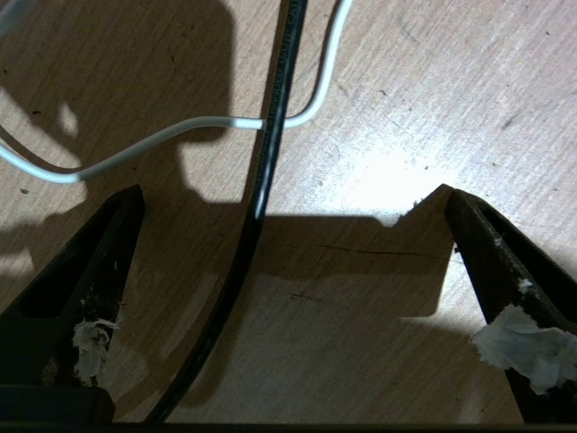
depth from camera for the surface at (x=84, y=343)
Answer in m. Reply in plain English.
The surface at (x=84, y=343) appears at a camera distance of 0.076m.
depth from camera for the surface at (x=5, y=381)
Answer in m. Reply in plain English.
The surface at (x=5, y=381) appears at a camera distance of 0.060m.
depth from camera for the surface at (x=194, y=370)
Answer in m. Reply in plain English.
The surface at (x=194, y=370) appears at a camera distance of 0.135m.
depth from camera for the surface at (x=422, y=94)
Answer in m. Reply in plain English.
The surface at (x=422, y=94) appears at a camera distance of 0.129m.
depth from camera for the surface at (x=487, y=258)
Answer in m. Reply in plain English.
The surface at (x=487, y=258) appears at a camera distance of 0.104m.
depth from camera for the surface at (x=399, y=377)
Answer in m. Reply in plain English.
The surface at (x=399, y=377) appears at a camera distance of 0.149m.
